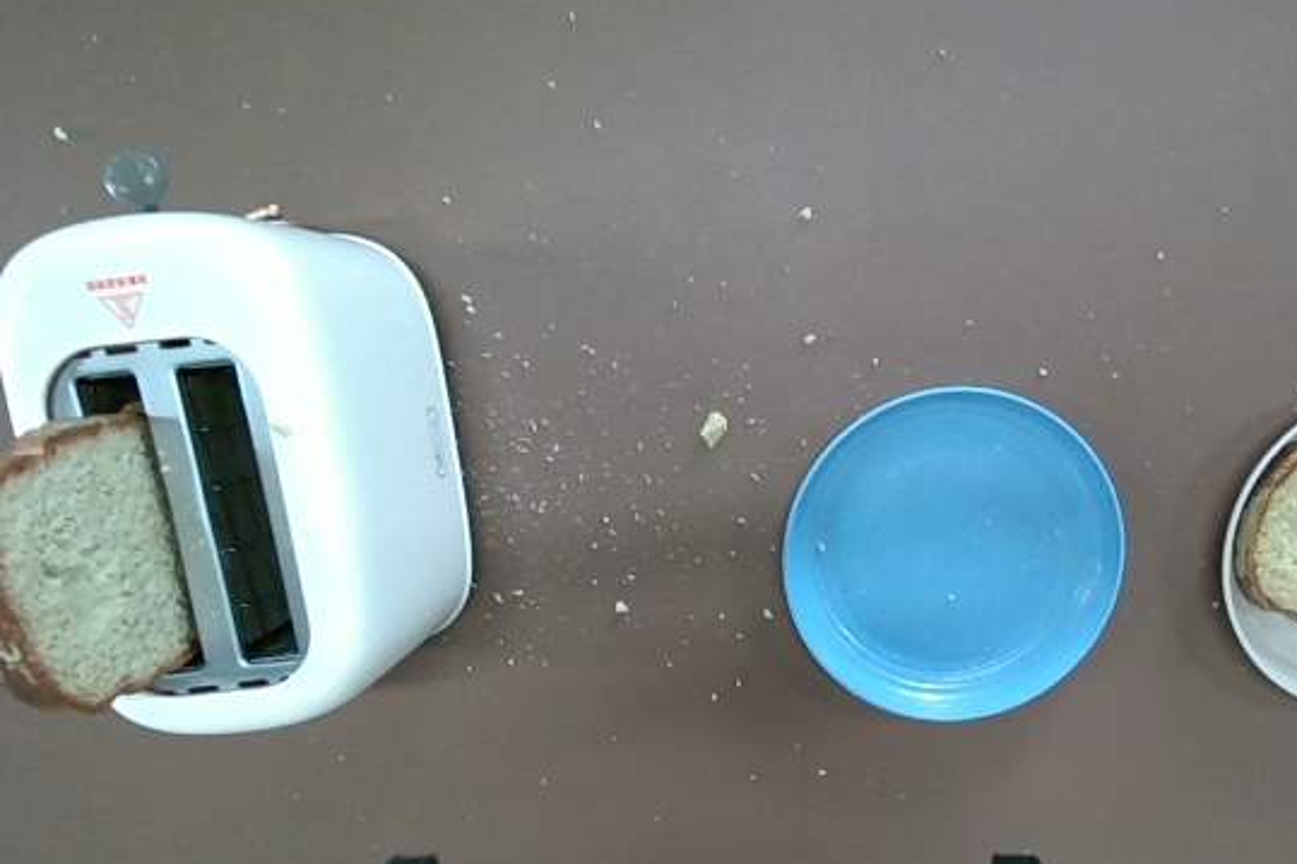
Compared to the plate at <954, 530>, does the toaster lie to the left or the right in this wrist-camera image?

Left

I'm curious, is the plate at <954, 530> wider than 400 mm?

No

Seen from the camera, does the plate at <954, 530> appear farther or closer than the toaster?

Farther

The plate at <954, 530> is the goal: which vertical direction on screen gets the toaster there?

Down

